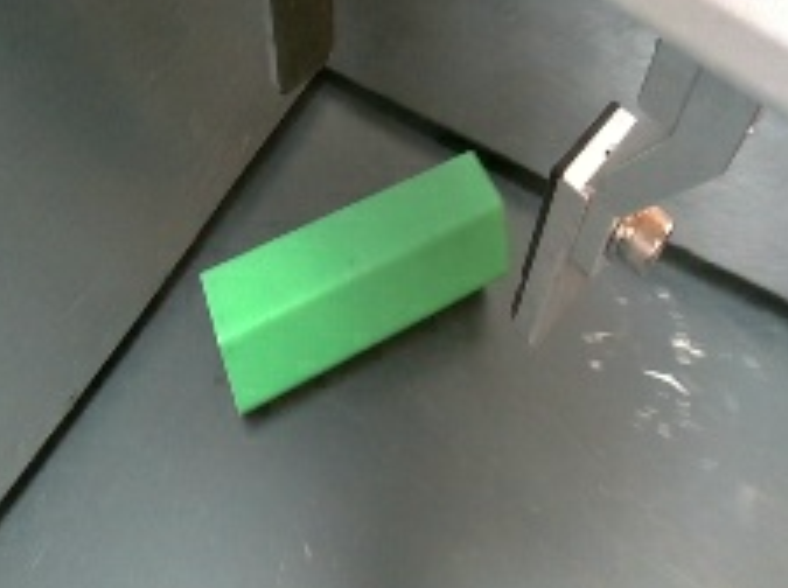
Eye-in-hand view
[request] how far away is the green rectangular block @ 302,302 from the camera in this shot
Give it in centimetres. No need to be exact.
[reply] 17 cm
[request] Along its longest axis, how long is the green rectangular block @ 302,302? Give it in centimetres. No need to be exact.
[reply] 10 cm
